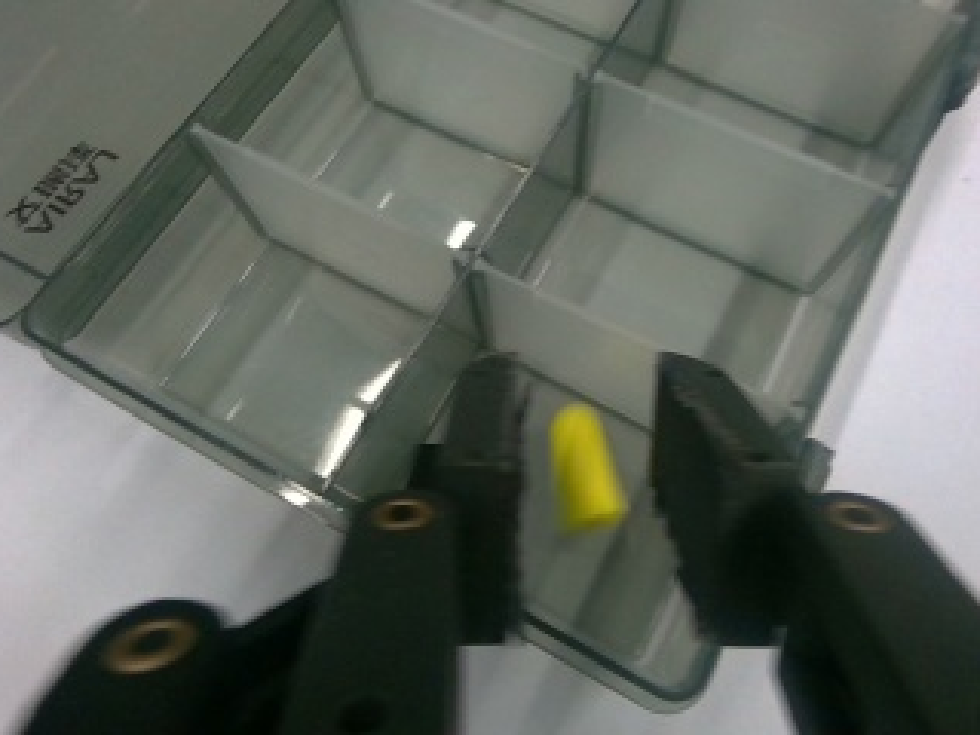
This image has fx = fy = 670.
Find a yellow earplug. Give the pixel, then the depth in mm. 586,467, 134 millimeters
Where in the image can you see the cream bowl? Can't see any cream bowl
